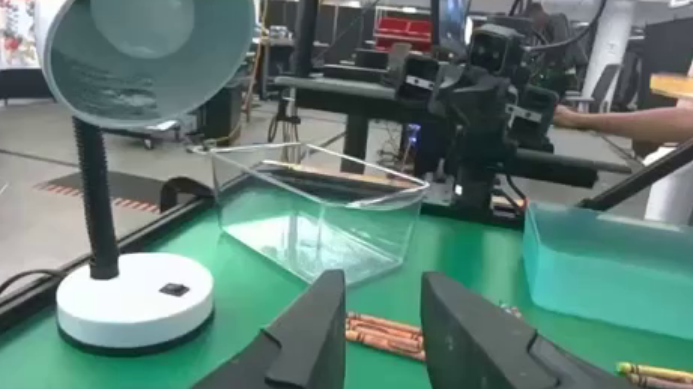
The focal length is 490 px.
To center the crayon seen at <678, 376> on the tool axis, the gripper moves 10.6 in to the right and 8.4 in down.
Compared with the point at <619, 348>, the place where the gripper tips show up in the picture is higher.
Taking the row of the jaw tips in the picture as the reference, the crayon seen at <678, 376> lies below it.
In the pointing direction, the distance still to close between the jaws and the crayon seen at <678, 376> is 9.1 in.
